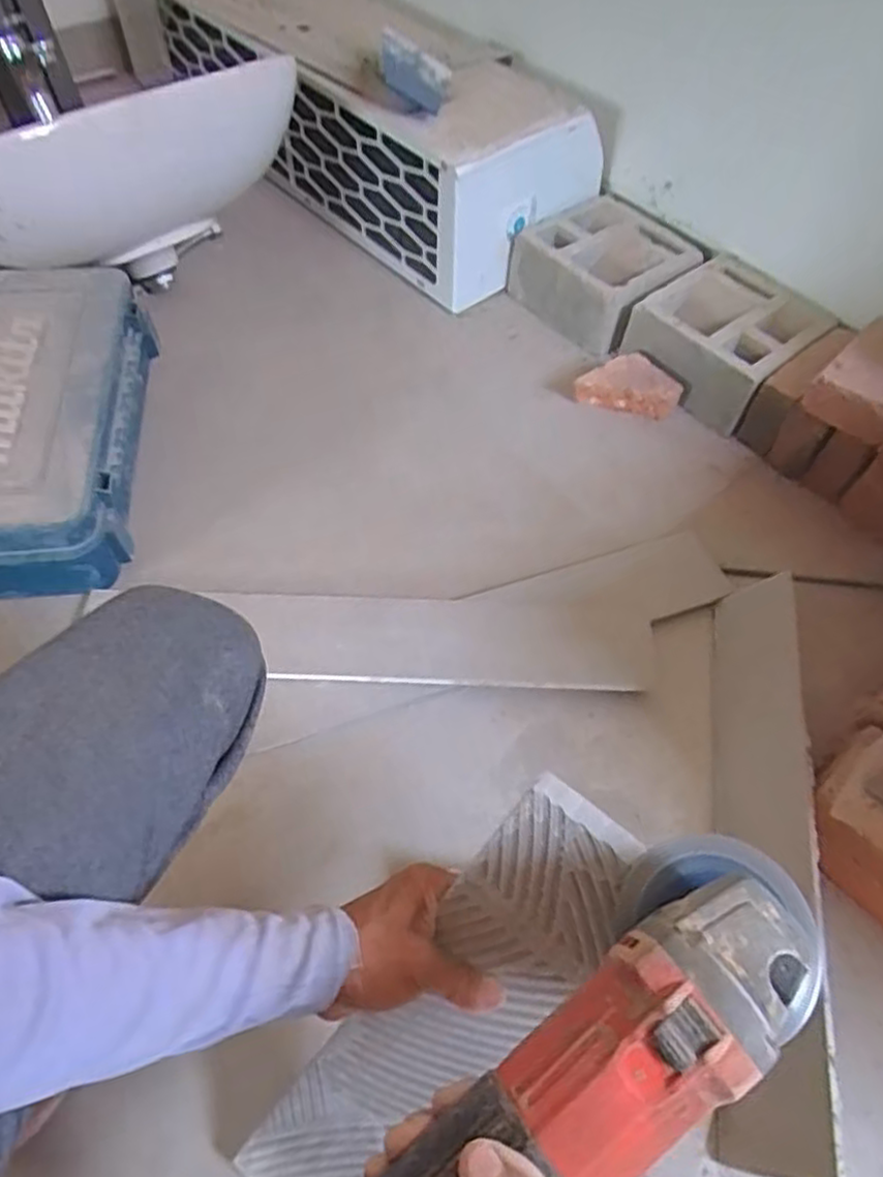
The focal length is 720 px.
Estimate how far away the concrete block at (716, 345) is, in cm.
101.3
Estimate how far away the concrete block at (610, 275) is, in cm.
110.6
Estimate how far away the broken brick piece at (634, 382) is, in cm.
99.2
